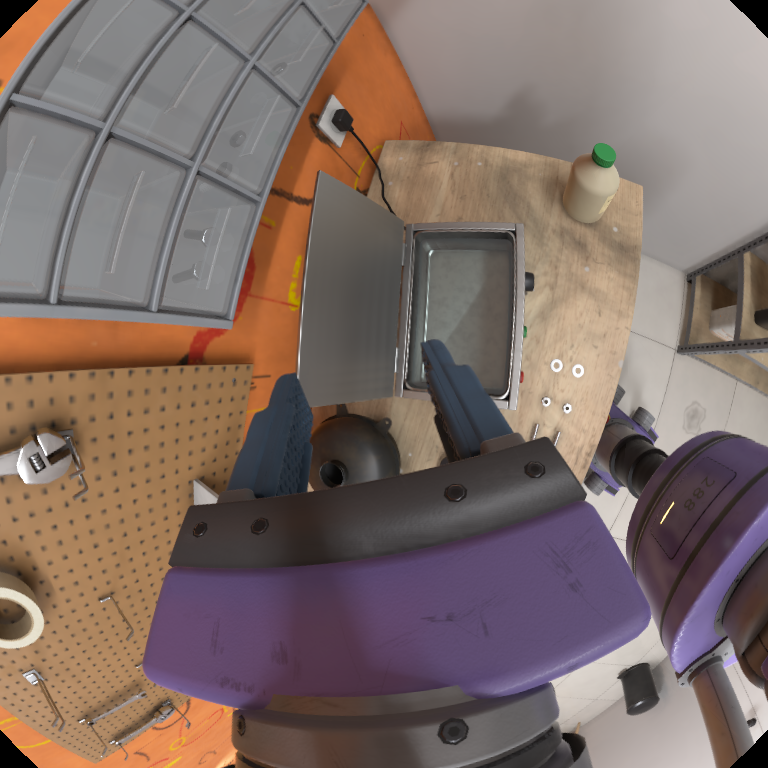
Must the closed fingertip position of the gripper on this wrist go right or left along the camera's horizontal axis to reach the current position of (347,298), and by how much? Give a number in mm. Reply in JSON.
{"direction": "left", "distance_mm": 33}

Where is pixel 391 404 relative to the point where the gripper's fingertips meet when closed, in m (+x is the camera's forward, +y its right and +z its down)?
(0.495, 0.026, 0.044)

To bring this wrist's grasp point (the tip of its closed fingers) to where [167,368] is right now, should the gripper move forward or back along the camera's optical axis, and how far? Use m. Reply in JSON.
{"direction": "forward", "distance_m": 0.168}

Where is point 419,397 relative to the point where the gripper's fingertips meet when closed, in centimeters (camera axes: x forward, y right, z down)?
(29.6, 6.2, 2.1)

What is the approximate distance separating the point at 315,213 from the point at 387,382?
244 millimetres

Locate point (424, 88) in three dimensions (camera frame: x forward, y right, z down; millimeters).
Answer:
(611, 118, -861)

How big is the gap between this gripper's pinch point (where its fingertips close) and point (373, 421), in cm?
46.1

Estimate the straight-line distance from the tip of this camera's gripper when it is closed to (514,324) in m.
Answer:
0.317

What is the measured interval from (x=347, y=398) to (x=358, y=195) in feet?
0.846

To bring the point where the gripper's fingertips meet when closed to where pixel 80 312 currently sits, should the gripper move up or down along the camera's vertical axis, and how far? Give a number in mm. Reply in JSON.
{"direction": "up", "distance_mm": 41}

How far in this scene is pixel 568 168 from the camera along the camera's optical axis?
18.42 inches

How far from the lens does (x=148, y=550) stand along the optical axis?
32.6 cm

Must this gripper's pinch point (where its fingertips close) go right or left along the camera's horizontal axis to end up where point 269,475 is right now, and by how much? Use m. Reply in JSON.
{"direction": "left", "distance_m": 0.026}

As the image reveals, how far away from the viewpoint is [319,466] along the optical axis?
59.1 cm

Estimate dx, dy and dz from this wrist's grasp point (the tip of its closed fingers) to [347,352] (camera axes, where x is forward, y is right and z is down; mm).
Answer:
(213, -33, -36)

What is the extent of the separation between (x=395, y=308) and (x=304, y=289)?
16.5 centimetres

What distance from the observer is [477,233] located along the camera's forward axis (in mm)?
408

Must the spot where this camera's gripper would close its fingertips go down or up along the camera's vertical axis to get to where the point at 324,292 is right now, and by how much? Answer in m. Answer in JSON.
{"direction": "up", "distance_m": 0.098}

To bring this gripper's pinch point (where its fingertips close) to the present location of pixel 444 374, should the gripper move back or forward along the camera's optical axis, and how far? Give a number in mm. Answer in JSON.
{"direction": "back", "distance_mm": 37}

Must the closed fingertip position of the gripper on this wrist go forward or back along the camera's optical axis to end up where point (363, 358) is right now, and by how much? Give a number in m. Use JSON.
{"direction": "forward", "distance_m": 0.238}
